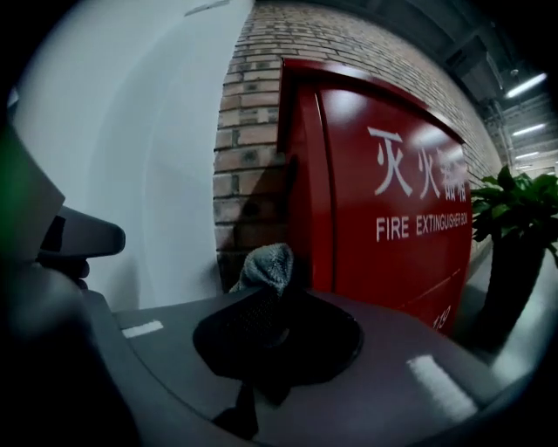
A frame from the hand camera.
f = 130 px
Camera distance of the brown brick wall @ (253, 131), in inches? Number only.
11.0
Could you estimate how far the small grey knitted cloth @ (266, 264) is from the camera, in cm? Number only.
10.2
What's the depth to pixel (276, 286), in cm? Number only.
9.8
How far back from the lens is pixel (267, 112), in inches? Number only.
11.0
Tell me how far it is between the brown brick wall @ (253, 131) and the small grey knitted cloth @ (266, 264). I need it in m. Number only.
0.311
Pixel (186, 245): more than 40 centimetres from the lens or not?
no
